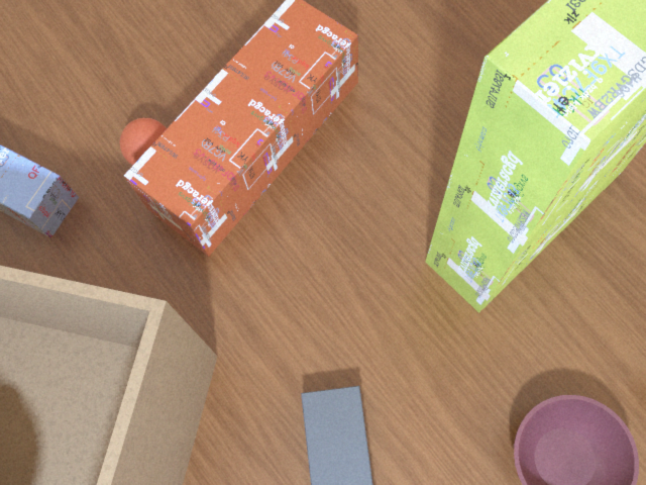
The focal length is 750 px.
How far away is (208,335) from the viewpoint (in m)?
0.596

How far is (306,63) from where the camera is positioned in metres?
0.590

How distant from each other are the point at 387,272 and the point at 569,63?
1.001ft

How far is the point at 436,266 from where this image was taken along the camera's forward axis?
59.3 centimetres

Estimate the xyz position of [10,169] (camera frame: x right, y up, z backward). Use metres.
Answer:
(-0.251, 0.059, -0.600)

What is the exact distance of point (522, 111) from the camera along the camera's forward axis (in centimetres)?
33.7

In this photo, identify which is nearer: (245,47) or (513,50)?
(513,50)

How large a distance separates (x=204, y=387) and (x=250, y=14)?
13.64 inches

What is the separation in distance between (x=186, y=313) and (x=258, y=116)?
0.551ft

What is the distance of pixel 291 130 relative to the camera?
0.601 m

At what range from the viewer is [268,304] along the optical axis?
602mm

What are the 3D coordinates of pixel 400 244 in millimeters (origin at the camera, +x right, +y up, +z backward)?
(63, -1, -615)

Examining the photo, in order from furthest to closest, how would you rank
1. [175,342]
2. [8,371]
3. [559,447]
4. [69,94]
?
[69,94]
[8,371]
[559,447]
[175,342]

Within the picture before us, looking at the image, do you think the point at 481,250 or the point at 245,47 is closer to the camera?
the point at 481,250

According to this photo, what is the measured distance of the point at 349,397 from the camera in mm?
551

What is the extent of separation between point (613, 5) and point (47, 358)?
0.476 metres

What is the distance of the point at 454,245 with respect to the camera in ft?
1.728

